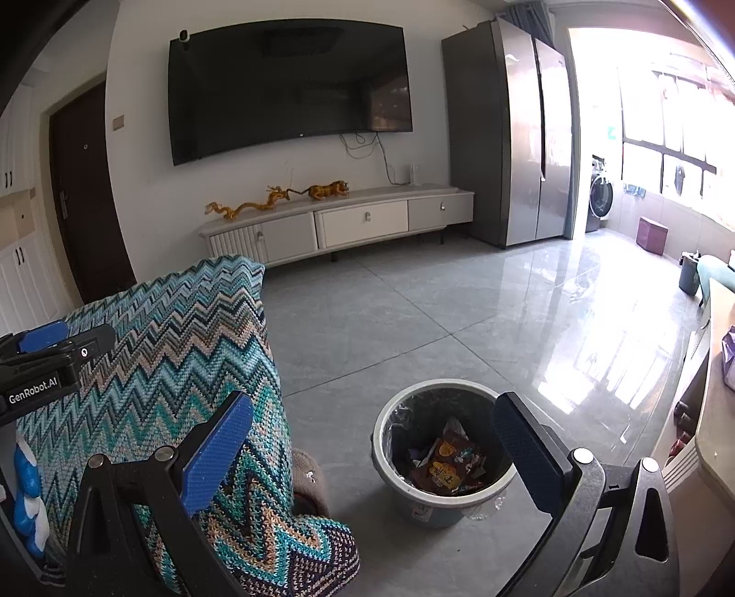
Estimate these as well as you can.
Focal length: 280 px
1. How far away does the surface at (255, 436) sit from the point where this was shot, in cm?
Around 20.5 centimeters.
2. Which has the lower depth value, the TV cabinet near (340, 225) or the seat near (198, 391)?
The seat.
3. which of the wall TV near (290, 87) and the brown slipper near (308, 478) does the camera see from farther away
The wall TV.
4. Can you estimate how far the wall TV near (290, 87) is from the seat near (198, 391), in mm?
Around 1797 millimeters.
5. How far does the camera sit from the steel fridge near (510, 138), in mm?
Around 1439 millimeters.
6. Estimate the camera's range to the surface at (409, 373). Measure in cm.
Around 92.5 centimeters.
